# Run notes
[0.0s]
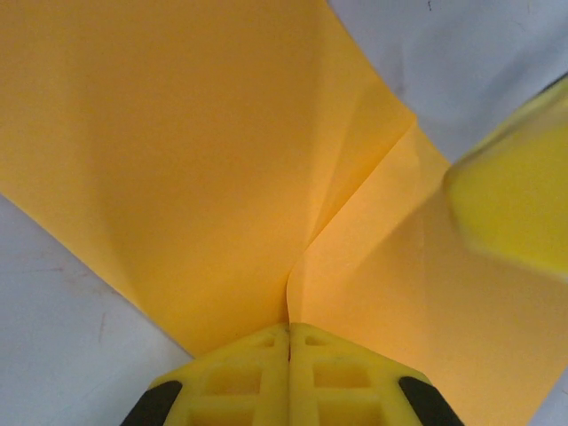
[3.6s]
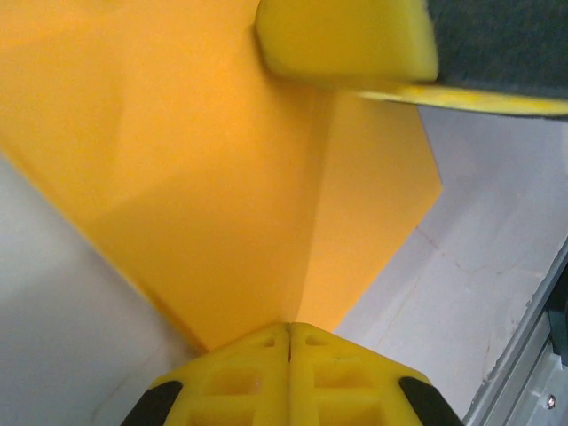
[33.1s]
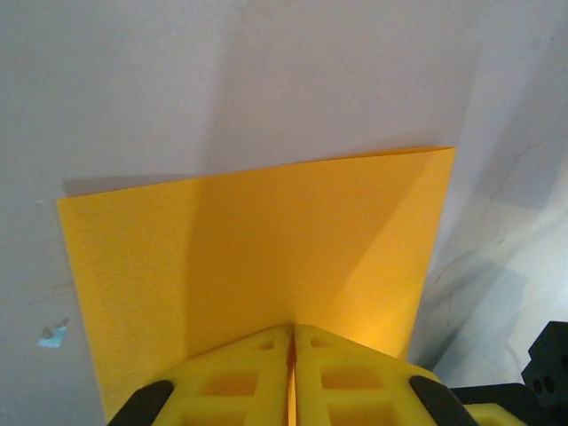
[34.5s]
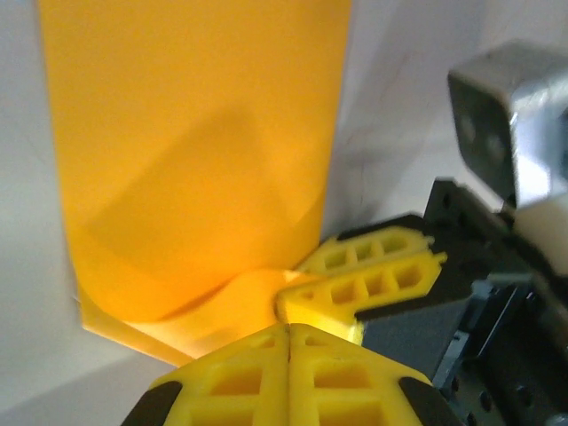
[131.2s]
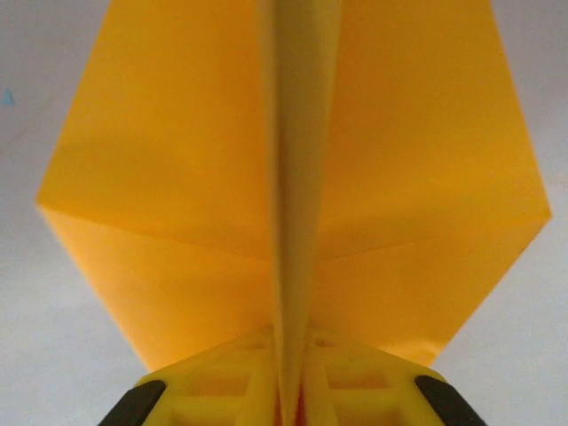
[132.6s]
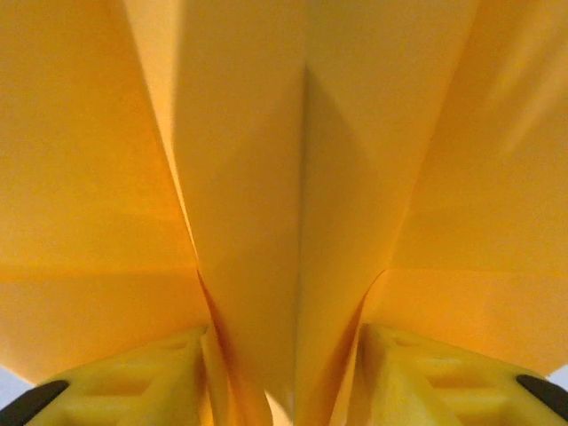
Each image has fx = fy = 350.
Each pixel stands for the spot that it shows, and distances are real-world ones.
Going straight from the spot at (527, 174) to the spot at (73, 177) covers 11.8 cm.
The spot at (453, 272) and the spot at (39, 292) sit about 11.2 cm from each other.
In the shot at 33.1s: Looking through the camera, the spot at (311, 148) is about 7.7 cm away.
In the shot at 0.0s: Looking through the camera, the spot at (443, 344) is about 11.8 cm away.
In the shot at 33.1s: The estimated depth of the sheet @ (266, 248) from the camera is 7.8 cm.
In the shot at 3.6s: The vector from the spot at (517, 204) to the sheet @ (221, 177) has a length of 16.4 cm.
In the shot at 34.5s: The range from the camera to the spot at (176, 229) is 10.5 cm.
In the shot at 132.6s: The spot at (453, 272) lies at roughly 9.6 cm from the camera.
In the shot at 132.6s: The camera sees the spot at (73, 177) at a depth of 8.8 cm.
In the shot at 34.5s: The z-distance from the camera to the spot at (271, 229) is 13.6 cm.
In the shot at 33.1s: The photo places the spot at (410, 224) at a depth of 10.9 cm.
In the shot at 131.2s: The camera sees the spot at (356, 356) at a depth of 7.2 cm.
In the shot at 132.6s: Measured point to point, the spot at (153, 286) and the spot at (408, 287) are 6.9 cm apart.
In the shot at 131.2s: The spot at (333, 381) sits 6.6 cm from the camera.
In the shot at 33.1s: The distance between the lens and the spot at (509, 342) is 22.7 cm.
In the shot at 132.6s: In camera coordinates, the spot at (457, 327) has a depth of 9.7 cm.
